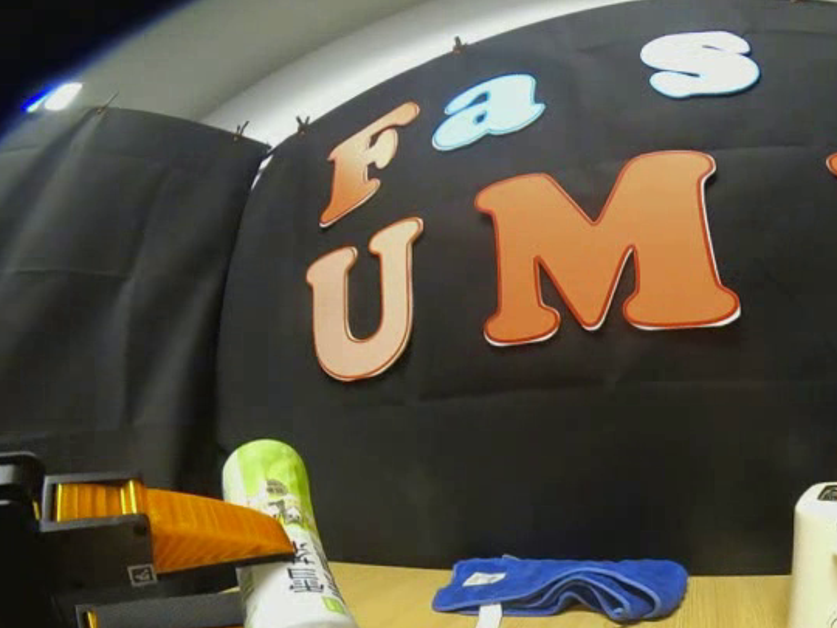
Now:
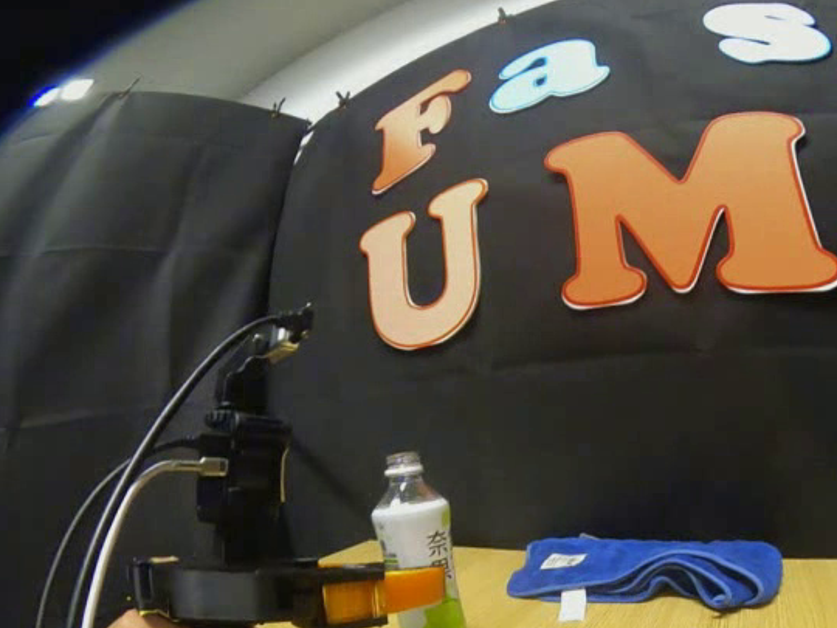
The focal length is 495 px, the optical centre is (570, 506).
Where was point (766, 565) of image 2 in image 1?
[669, 581]
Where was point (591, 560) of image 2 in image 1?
[509, 578]
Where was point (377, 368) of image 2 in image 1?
[318, 397]
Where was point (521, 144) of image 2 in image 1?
[457, 183]
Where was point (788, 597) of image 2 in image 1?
[688, 611]
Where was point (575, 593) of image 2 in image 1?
[492, 607]
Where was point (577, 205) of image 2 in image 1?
[500, 246]
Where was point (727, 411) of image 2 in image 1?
[632, 440]
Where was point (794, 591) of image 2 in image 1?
[695, 605]
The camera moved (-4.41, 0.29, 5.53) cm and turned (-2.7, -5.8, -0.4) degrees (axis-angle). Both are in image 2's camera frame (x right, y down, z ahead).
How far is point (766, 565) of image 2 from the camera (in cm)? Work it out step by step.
Match in image 1: (669, 581)
Lens distortion: too large to triangulate
Depth ≈ 52.8 cm
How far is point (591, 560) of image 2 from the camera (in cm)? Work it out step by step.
Match in image 1: (509, 578)
Lens distortion: too large to triangulate
Depth ≈ 63.1 cm
